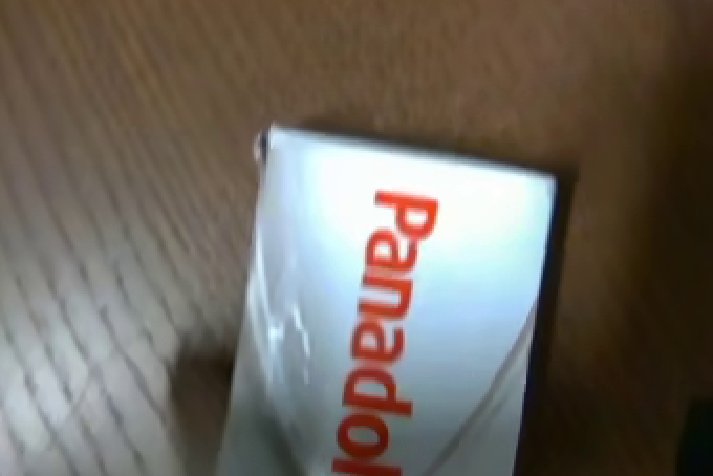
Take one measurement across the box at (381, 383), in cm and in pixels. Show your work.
Actual size ~ 4.7 cm
Edges: (237, 363), (520, 404)
Size in pixels = sqrt((520 - 237)**2 + (404 - 363)**2) = 286 px
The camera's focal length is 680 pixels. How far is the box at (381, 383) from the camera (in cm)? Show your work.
Distance from the camera = focal length * actual size / size in pixels = 680 * 4.7 / 286 = 11.2 cm
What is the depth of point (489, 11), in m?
0.139
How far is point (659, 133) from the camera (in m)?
0.136
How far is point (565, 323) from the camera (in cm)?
13.4
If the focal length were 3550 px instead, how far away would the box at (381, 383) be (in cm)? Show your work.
Distance from the camera = focal length * actual size / size in pixels = 3550 * 4.7 / 286 = 58.3 cm
